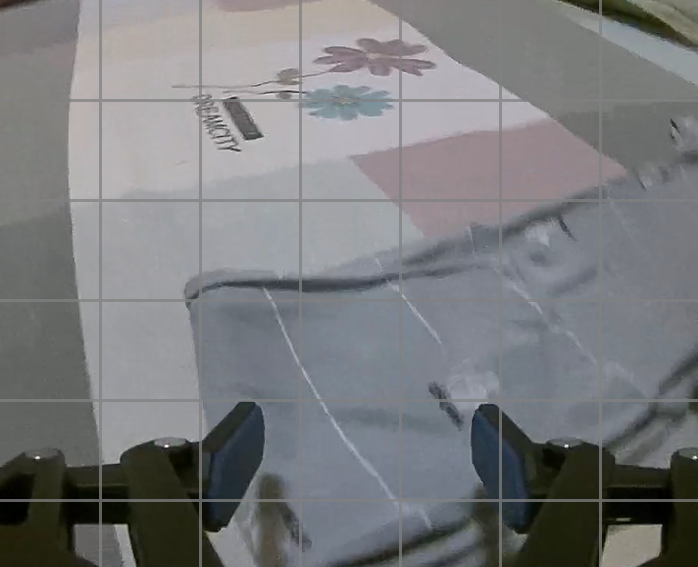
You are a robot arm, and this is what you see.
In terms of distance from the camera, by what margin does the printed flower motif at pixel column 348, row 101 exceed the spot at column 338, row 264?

152 mm

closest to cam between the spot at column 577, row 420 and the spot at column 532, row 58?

the spot at column 577, row 420

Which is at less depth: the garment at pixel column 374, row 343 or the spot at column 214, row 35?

the garment at pixel column 374, row 343

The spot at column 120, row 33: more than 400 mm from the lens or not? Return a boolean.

true

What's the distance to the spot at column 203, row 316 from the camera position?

245 mm

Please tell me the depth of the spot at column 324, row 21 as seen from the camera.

593 mm

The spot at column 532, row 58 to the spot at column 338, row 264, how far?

375 mm

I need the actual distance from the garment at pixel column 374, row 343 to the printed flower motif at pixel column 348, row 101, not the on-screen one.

254 mm

